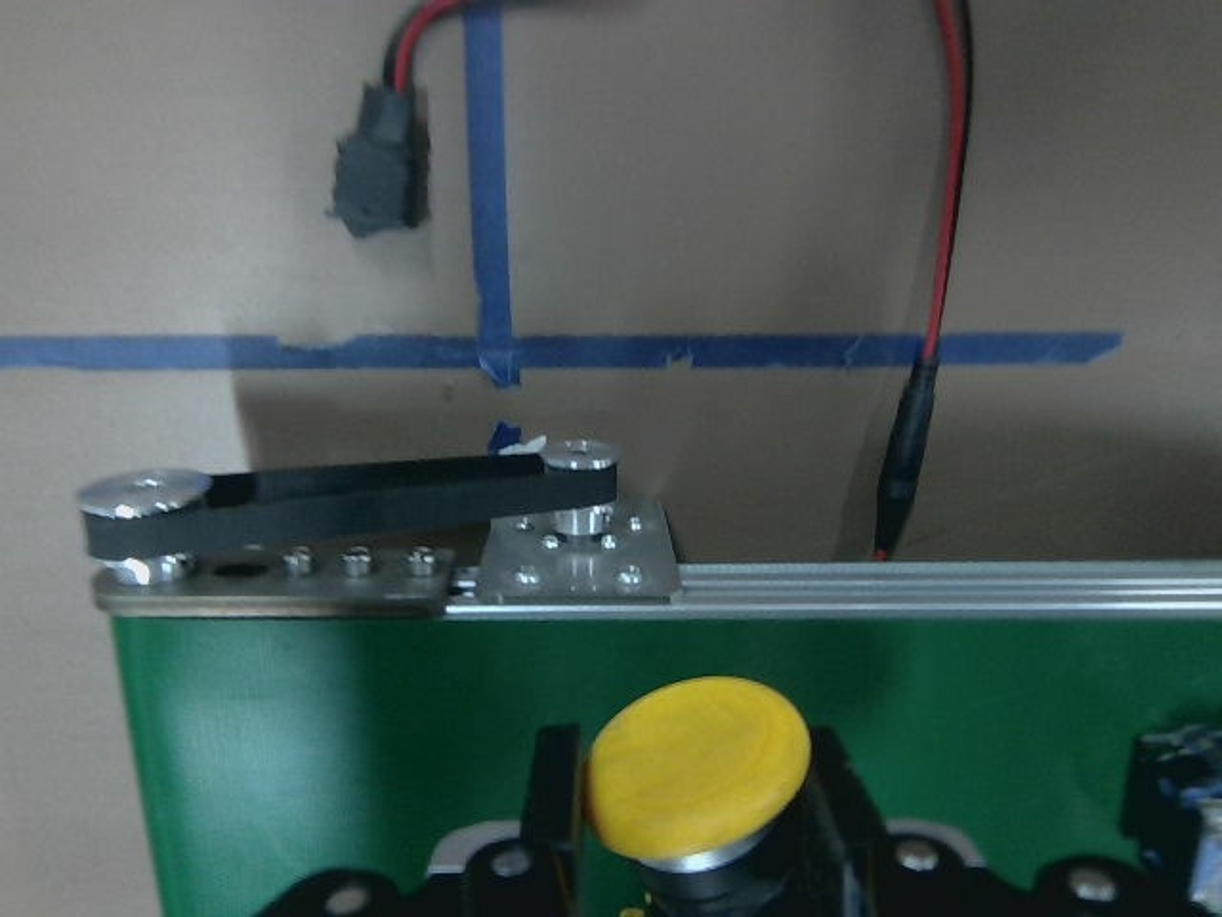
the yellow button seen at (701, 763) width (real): 3.6 cm
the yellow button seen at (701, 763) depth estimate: 13.8 cm
